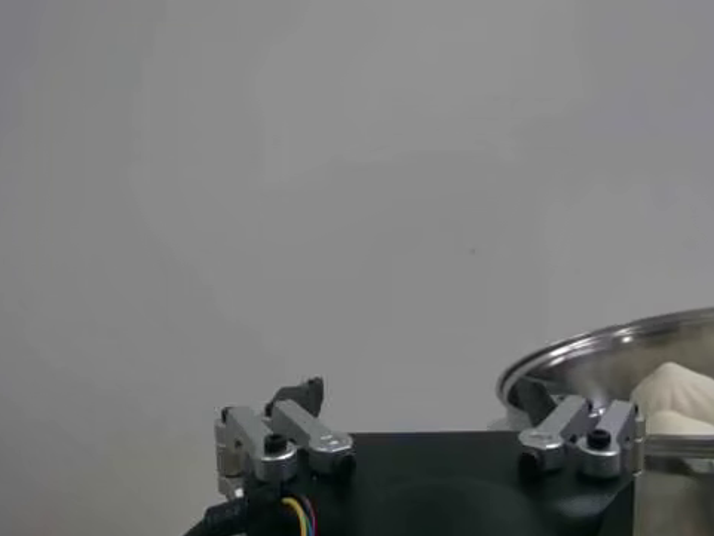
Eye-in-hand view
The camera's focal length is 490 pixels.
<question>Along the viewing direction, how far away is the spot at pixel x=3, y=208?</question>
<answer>631 mm</answer>
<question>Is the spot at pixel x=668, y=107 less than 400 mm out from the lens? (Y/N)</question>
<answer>N</answer>
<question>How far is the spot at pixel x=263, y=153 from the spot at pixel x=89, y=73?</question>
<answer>232 mm</answer>
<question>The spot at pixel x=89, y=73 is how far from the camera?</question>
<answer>628 mm</answer>
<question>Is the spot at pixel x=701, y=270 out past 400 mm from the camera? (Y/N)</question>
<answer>Y</answer>
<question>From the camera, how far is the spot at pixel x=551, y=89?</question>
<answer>627 mm</answer>
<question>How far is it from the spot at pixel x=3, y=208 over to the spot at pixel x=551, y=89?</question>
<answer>709 mm</answer>
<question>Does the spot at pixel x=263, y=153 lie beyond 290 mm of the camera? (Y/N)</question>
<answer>Y</answer>
